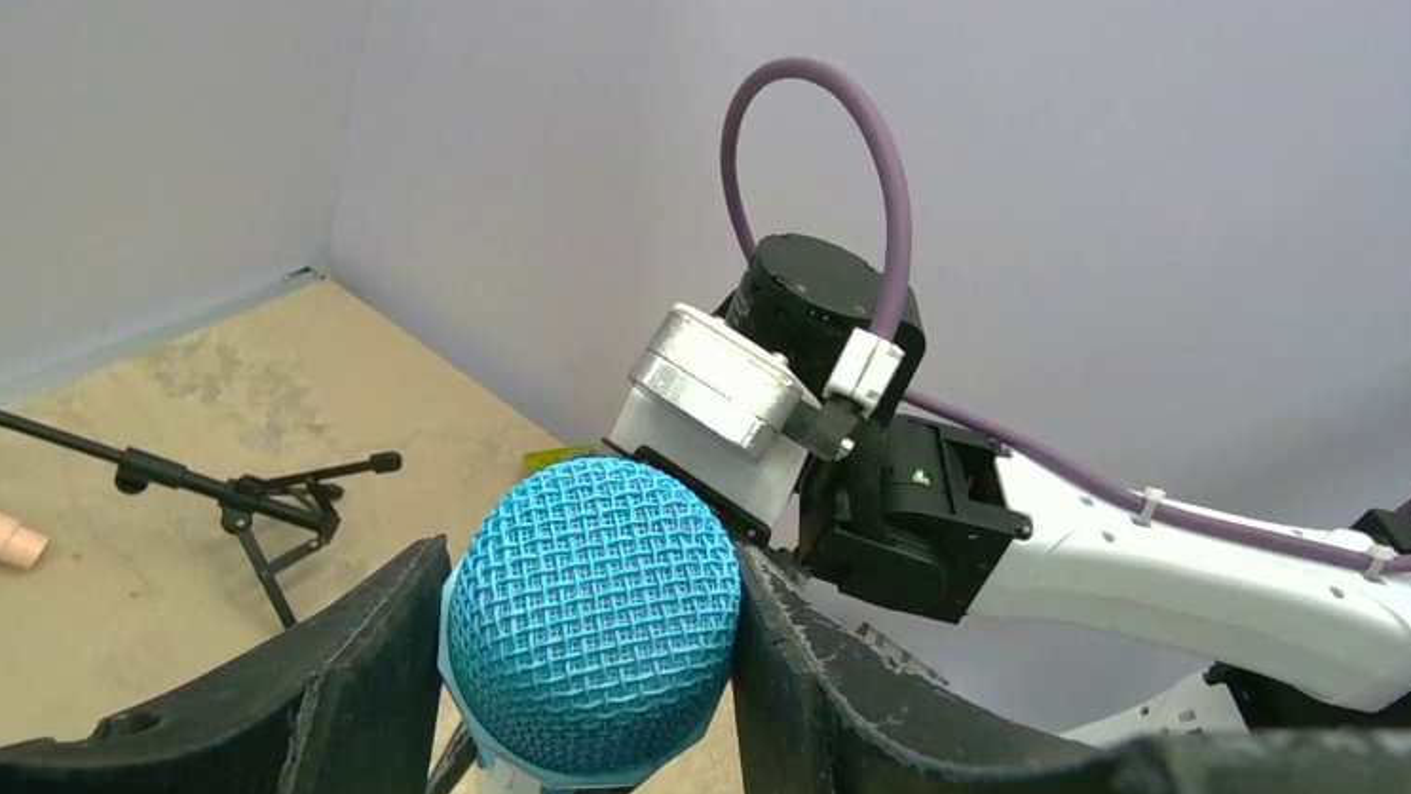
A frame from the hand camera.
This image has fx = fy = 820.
Side to side, the width of the blue microphone is about 4.8 centimeters.
